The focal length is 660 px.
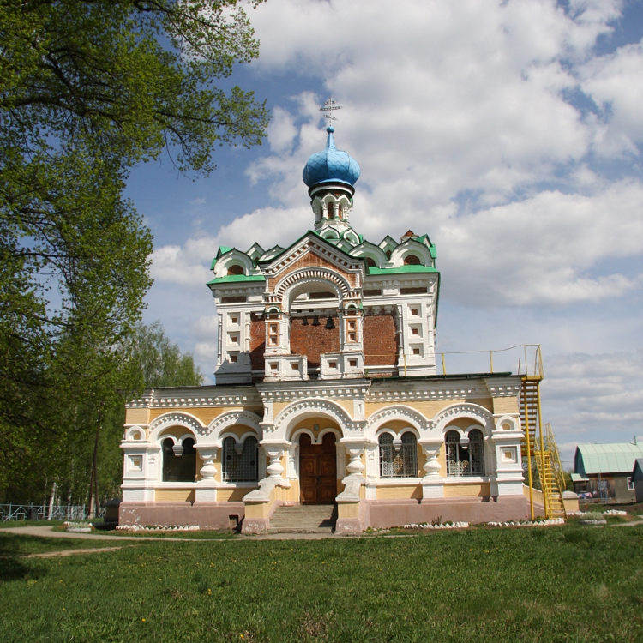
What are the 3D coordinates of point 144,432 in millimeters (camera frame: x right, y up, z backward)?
(-5441, -3412, -20156)

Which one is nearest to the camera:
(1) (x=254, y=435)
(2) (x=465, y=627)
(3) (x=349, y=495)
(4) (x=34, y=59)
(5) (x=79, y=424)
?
(2) (x=465, y=627)

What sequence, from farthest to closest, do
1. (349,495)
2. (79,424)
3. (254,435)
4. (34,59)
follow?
(254,435), (349,495), (79,424), (34,59)

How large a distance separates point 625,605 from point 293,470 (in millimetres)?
13293

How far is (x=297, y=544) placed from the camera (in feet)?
44.6

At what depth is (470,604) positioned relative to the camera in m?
7.05

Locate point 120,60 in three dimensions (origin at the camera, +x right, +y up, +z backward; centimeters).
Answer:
(-300, 390, -980)

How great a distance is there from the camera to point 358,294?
2023cm

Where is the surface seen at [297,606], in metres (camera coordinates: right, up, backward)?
(-0.26, -3.08, -7.09)

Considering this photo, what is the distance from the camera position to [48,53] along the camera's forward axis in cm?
936

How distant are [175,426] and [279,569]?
37.0 feet

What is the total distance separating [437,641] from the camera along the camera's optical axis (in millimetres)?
5750

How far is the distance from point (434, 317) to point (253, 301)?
26.0ft

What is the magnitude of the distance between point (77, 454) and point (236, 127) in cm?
633

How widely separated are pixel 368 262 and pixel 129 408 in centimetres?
1114

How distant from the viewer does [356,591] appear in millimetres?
7852

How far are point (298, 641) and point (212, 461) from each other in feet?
47.8

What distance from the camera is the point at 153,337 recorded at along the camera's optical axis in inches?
1558

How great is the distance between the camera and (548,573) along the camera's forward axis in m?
8.74

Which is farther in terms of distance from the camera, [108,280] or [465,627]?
[108,280]

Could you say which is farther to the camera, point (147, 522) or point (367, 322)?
point (367, 322)

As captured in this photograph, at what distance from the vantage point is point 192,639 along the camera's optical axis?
6047 mm

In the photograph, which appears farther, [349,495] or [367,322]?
[367,322]
